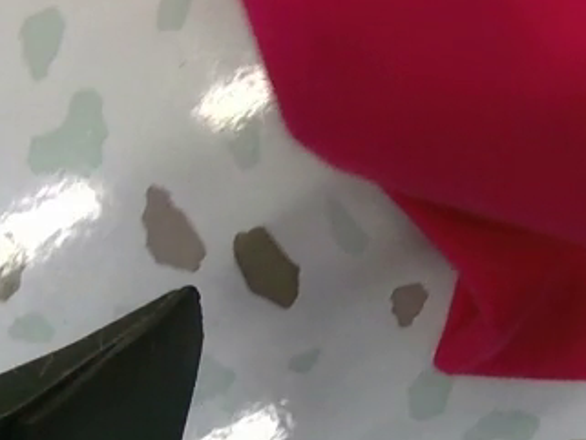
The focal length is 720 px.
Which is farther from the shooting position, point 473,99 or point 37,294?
point 37,294

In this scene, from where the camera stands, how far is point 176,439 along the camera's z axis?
137 mm

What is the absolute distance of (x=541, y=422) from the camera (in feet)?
0.564

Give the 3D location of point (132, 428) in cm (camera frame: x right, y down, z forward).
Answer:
(-2.5, 3.3, 11.7)

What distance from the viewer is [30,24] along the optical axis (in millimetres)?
164

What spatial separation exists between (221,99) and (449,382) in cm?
8.6

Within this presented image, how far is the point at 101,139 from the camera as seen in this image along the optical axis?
0.167 metres

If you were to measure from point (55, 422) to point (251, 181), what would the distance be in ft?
0.271

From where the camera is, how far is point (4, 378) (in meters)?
0.104

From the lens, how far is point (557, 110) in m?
0.104

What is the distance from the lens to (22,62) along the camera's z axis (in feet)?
0.544

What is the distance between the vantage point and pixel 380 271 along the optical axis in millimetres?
168

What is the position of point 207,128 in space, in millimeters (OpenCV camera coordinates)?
(-19, -20, 165)

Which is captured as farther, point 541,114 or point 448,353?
point 448,353

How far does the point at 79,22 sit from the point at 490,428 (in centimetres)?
13.3

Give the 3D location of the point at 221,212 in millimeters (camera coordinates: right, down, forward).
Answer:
(-16, -2, 168)

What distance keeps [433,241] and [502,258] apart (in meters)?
0.016

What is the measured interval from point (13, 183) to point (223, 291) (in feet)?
0.170

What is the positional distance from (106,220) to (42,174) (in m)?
0.017

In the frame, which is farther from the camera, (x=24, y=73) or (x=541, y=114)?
(x=24, y=73)

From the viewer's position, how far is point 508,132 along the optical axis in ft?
0.360
